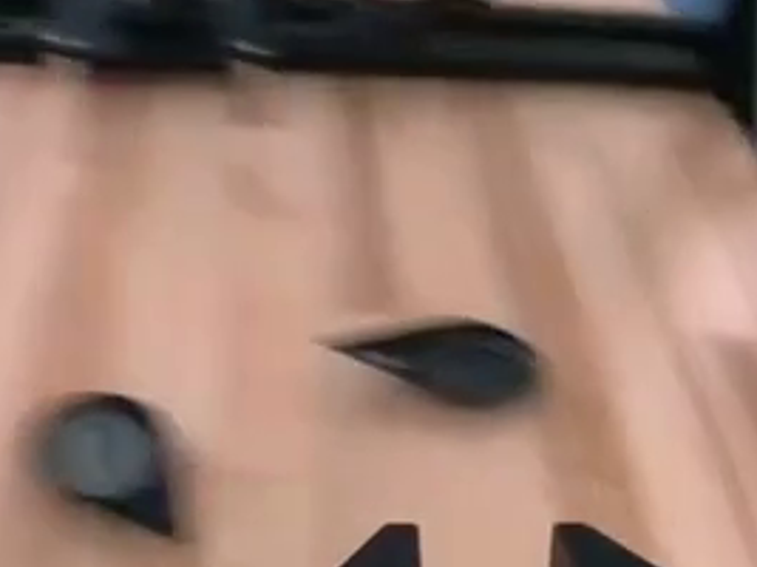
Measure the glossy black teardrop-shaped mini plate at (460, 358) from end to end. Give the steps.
Real size: about 8.1 cm
Edges: (358, 336), (537, 381)
Size in the image = sqrt((537 - 358)^2 + (381 - 336)^2) = 185 px
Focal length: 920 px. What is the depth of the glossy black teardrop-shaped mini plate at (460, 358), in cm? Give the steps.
Distance from the camera = focal length * real size / size in the image = 920 * 8.1 / 185 = 40.3 cm
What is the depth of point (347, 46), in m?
0.568
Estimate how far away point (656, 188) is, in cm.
53.0
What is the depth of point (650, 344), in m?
0.442
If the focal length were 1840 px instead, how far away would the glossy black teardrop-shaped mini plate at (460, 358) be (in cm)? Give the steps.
Distance from the camera = focal length * real size / size in the image = 1840 * 8.1 / 185 = 80.6 cm
